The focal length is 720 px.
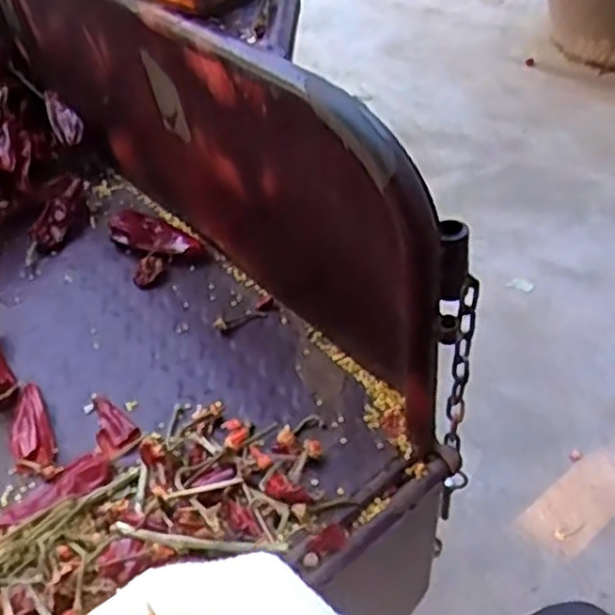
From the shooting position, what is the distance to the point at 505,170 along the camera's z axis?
1288mm

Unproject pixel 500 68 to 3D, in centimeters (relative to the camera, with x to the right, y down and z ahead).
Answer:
(41.0, -50.9, 153.0)

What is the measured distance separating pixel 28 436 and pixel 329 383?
0.686 ft

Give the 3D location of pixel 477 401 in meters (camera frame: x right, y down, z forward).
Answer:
(0.236, 0.130, 1.007)

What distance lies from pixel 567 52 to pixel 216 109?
1281mm

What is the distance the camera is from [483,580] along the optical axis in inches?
32.97

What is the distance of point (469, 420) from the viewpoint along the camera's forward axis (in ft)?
3.222

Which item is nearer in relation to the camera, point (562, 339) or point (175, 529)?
point (175, 529)

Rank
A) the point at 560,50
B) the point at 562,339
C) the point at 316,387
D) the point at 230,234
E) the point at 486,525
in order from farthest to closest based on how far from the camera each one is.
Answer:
the point at 560,50 > the point at 562,339 > the point at 486,525 > the point at 230,234 > the point at 316,387

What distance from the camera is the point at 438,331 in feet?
1.260

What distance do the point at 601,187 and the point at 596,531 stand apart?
2.124 feet

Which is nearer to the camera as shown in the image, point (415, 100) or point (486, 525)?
point (486, 525)

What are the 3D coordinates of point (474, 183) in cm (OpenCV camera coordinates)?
(29.7, -22.0, 128.5)

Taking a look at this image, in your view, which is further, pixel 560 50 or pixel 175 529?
pixel 560 50

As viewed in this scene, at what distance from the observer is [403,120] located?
1.488 metres

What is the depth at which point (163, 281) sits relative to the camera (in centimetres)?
59.3

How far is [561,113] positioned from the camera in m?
1.415

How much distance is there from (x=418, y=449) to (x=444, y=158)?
0.970m

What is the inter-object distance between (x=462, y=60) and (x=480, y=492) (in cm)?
100.4

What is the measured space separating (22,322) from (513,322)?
76.6 centimetres

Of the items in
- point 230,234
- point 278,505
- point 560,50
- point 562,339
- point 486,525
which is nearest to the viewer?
point 278,505

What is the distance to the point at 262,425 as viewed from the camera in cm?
49.4

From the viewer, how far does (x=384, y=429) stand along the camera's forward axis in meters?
0.476
